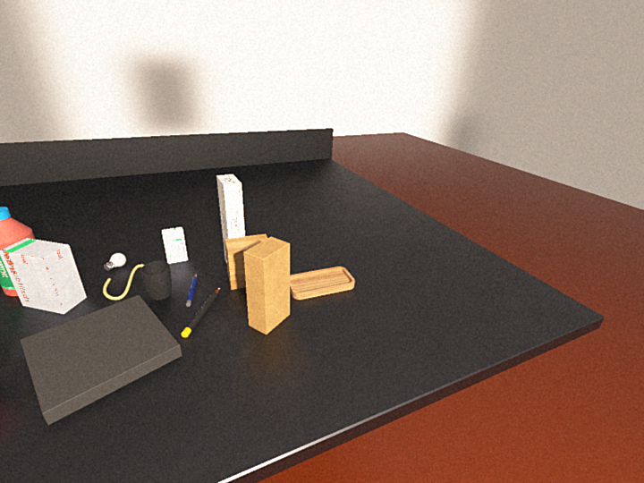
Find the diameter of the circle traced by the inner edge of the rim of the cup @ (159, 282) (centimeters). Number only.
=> 4.4
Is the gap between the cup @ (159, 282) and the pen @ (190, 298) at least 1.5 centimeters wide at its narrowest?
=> yep
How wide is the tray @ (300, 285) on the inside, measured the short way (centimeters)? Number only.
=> 5.6
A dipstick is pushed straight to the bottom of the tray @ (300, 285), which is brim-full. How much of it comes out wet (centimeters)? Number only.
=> 0.8
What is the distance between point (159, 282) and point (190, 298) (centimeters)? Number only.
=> 5.8
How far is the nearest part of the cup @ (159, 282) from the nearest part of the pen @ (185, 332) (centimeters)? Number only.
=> 7.4
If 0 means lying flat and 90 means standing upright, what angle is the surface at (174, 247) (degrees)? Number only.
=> 90
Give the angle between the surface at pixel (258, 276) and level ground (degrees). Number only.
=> 90
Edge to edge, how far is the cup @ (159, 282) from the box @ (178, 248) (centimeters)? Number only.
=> 8.1
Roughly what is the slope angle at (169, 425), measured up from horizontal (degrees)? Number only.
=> 0
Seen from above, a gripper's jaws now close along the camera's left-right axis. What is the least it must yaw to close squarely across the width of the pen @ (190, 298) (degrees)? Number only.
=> 11
